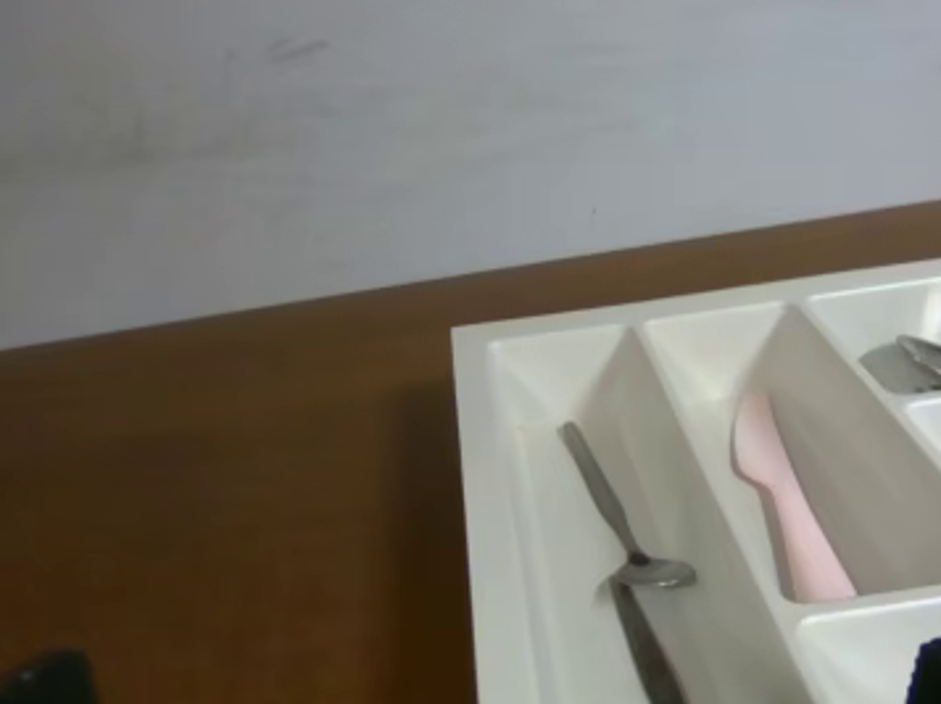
how much distance between gripper fingers and the metal spoon @ (649, 570)
A. 0.54 meters
B. 0.25 meters
B
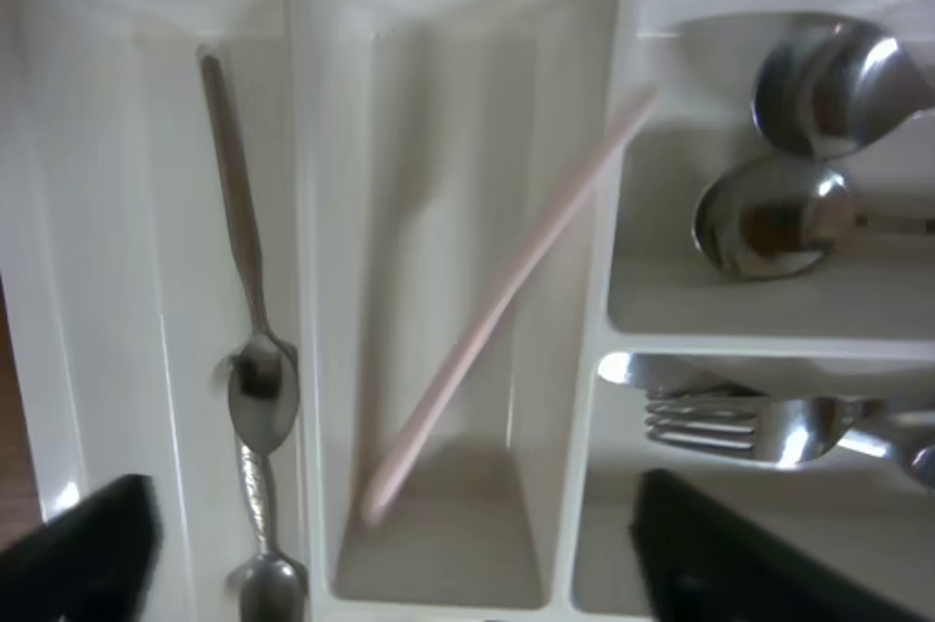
how much distance between gripper fingers and the metal spoon @ (844, 88)
A. 0.38 meters
B. 0.19 meters
B
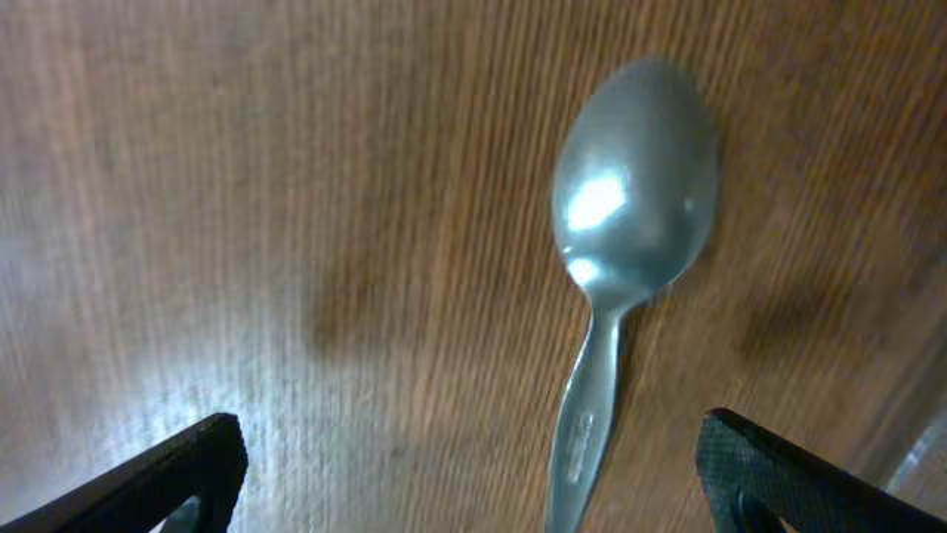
how much distance between gripper fingers and the metal spoon @ (637, 185)
A. 0.06 meters
B. 0.02 meters
C. 0.04 meters
A
